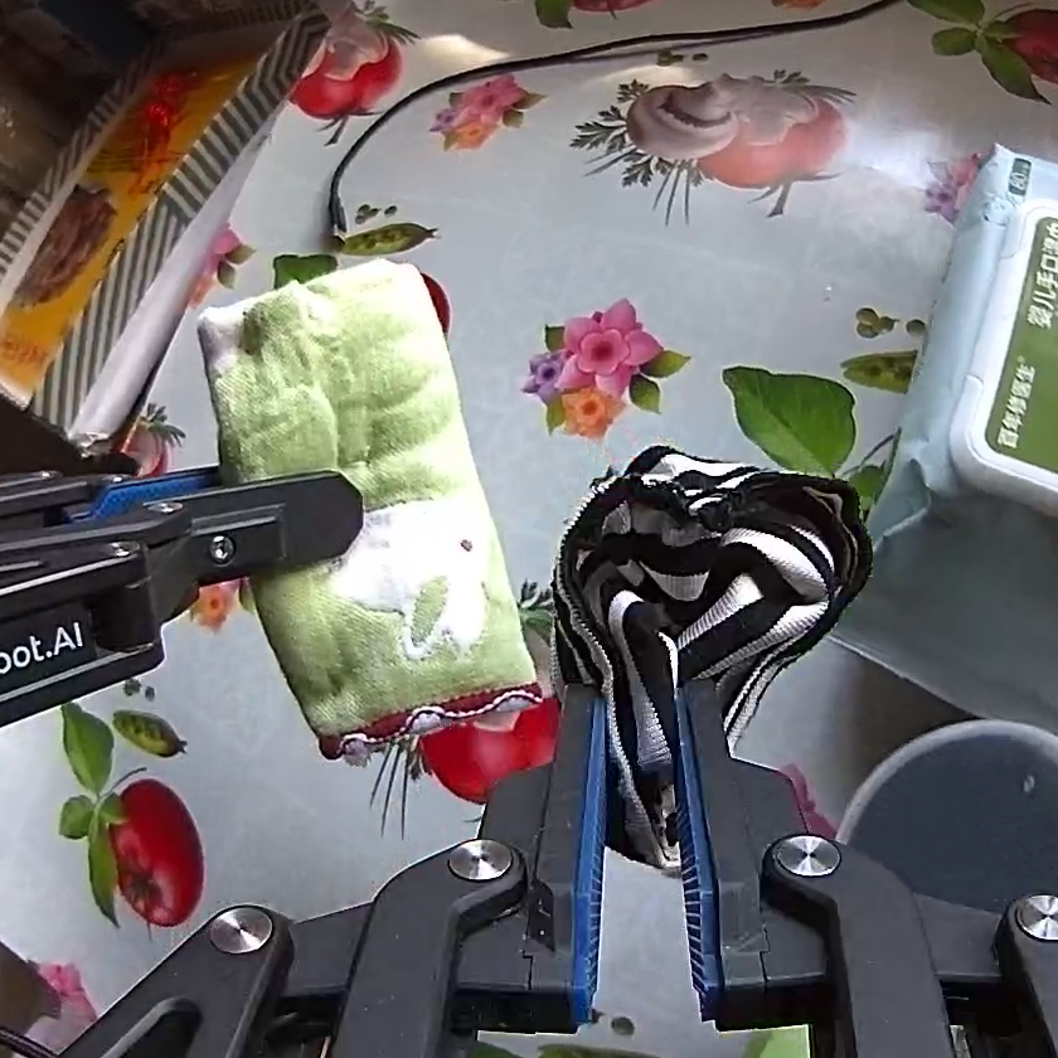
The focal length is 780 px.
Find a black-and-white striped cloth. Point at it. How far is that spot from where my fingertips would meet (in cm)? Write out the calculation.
Where the fingertips would meet: at (636, 719), depth ≈ 12.9 cm
Black-and-white striped cloth: at (697, 567), depth ≈ 11.9 cm
Ahead = object depth - fingertip depth = 11.9 - 12.9 = -1.0 cm
Right of the fingertips ≈ 0.9 cm
Down from the fingertips ≈ -2.7 cm
Straight-line distance = sqrt(ahead^2 + right^2 + down^2) = sqrt((-1.0)^2 + 0.9^2 + (-2.7)^2) = 3.0 cm
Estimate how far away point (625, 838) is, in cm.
11.2
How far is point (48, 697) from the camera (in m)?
0.083
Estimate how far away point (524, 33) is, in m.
0.371
